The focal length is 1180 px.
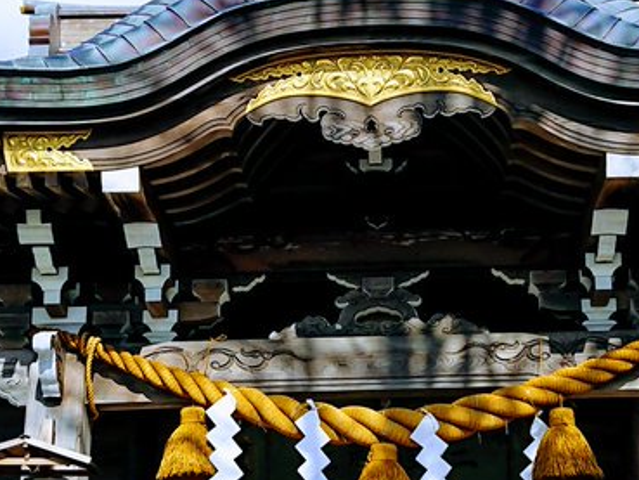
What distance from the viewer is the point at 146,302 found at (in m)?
8.29

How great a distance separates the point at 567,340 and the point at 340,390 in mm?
1538

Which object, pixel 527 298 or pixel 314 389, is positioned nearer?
pixel 314 389

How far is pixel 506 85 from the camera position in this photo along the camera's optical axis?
24.2 ft

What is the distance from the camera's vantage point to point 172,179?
25.4 ft

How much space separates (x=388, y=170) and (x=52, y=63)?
7.39ft

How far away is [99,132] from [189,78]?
26.4 inches

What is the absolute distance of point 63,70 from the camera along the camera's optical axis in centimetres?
748

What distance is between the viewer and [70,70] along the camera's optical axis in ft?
24.6

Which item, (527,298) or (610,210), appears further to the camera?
(527,298)

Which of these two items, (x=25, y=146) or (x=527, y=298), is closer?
(x=25, y=146)

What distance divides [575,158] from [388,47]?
1.37m

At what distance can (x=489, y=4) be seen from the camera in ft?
23.8

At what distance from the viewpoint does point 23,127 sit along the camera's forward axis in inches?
297

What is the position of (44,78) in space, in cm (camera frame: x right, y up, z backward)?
(-169, 99, -743)

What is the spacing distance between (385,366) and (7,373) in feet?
8.24

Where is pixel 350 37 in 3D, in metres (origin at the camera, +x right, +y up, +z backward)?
(0.20, 1.24, -7.38)

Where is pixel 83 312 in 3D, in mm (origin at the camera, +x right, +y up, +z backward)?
(-1648, -516, -8347)

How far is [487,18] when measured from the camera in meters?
7.29

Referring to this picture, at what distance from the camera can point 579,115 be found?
733cm

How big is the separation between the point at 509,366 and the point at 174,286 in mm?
2440
